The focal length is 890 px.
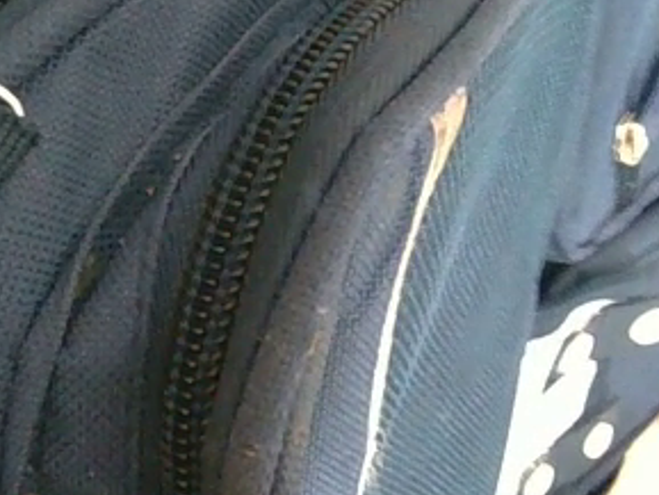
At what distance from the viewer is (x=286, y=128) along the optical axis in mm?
95

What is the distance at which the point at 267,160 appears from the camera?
0.306 ft

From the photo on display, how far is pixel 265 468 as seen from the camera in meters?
0.082

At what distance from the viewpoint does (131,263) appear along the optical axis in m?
0.101

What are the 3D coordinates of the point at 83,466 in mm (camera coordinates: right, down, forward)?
(-29, 26, 100)

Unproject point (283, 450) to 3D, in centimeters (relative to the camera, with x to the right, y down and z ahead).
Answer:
(-0.4, 1.9, 8.3)

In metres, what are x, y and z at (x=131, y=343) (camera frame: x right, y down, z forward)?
(-0.023, 0.011, 0.099)

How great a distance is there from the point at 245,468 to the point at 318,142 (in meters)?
0.034

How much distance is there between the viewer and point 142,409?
9.8cm

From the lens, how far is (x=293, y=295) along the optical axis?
86 mm

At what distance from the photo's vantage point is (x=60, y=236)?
0.101 m

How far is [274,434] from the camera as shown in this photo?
0.272ft

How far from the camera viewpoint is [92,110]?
0.339ft
